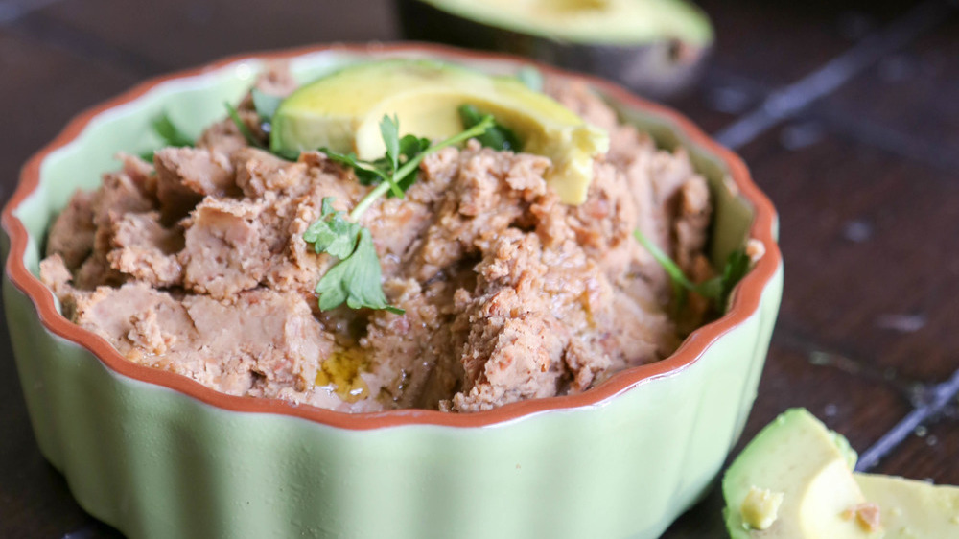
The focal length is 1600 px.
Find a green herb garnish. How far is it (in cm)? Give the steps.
Position in the image: (357, 237)
Edge pixels: (322, 310), (412, 135)
Size in the image = √((412 - 322)² + (310 - 135)²) = 197 px
Real size ≈ 3.5 cm
Depth = focal length · real size / size in the image = 1600 · 3.5 / 197 = 28.4 cm
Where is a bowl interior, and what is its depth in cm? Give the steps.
Position in the image: (307, 66)
Edge pixels: (54, 152), (727, 170)
Size in the image = √((727 - 54)² + (170 - 152)²) = 673 px
Real size ≈ 14.6 cm
Depth = focal length · real size / size in the image = 1600 · 14.6 / 673 = 34.7 cm
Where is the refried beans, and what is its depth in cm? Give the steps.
Position in the image: (438, 259)
Edge pixels: (40, 273), (707, 269)
Size in the image = √((707 - 40)² + (273 - 269)²) = 667 px
Real size ≈ 12.2 cm
Depth = focal length · real size / size in the image = 1600 · 12.2 / 667 = 29.3 cm
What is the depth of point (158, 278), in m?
0.289
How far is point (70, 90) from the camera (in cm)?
43.8
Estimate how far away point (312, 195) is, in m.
0.293
